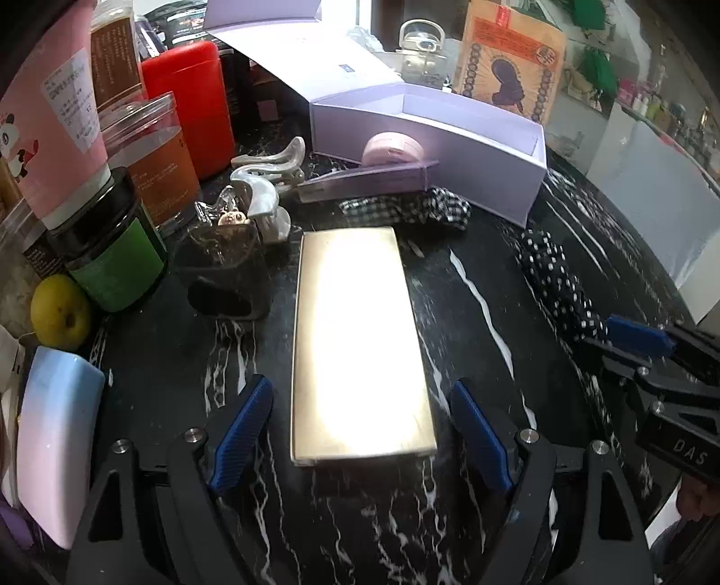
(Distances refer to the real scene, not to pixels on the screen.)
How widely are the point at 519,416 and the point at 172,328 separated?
0.20 meters

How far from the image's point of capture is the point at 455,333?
14.0 centimetres

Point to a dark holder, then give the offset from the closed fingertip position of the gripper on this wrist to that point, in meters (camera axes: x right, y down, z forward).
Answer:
(221,269), offset (-0.058, -0.050, -0.024)

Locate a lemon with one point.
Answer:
(59, 310)

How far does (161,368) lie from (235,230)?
87 millimetres

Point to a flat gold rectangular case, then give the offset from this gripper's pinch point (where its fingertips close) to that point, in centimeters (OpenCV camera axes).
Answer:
(360, 346), offset (0.1, -2.0, -3.3)

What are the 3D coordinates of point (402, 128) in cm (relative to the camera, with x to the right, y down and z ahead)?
(3.7, -14.9, 19.7)

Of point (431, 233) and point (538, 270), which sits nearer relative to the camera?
point (538, 270)

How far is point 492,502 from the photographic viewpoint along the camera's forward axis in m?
0.09

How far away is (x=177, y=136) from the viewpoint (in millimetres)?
148

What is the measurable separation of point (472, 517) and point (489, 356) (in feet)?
0.27

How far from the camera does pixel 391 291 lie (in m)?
0.11

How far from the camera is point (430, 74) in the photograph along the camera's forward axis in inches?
14.66

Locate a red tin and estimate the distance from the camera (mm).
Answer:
(189, 99), 162 mm

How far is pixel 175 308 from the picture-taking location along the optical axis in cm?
14.5

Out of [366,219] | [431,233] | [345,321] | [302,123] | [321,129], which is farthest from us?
[302,123]

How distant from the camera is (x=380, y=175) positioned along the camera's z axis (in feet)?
0.49

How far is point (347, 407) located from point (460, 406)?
0.05 meters

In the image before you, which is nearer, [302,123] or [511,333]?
[511,333]

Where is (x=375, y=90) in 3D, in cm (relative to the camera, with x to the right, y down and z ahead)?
(2.2, -28.0, 28.2)

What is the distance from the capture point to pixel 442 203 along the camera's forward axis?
0.17 meters
